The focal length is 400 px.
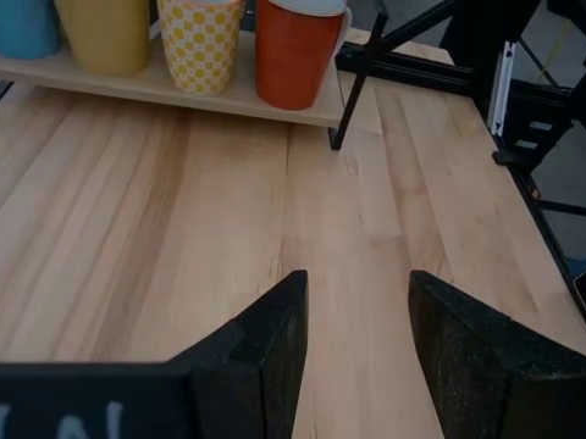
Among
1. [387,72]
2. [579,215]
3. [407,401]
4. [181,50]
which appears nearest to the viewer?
[407,401]

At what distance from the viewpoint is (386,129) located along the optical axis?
1.889ft

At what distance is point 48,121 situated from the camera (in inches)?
18.30

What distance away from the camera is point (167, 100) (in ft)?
1.539

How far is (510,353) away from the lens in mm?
60

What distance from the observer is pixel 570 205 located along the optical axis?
1.911 metres

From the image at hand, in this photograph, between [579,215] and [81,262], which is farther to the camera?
[579,215]

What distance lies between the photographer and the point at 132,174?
1.416 feet

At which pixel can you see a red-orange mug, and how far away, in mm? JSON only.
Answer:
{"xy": [297, 51], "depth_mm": 418}

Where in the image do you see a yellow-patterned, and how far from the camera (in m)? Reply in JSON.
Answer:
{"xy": [200, 44], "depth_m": 0.419}

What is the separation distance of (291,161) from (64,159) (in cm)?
24.2

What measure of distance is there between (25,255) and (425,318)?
365mm

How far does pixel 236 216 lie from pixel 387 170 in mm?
215

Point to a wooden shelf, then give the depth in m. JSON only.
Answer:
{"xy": [169, 84], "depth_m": 0.476}

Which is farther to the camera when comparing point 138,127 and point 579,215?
point 579,215

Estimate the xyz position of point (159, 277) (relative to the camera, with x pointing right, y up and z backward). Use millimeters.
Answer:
(-116, -51, -357)

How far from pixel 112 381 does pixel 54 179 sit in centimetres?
43.7

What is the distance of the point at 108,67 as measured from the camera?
1.514 feet

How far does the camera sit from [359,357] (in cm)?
33.6

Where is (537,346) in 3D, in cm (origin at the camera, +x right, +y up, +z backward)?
(4.0, -2.1, -6.1)
